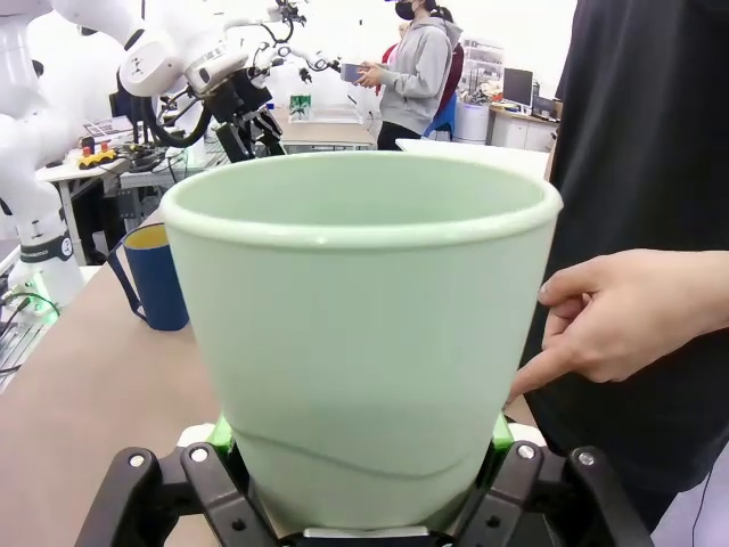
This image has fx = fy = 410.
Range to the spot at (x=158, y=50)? ~489 mm
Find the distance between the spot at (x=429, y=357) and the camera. ~64 mm
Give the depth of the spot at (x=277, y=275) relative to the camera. ~56 mm
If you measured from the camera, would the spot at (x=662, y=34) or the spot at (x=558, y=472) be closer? The spot at (x=558, y=472)
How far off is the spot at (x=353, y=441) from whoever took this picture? ~72 mm
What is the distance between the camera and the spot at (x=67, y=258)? ~690 mm
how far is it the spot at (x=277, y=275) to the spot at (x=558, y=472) ~85 mm
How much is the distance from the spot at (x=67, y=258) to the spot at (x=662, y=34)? ~985 mm
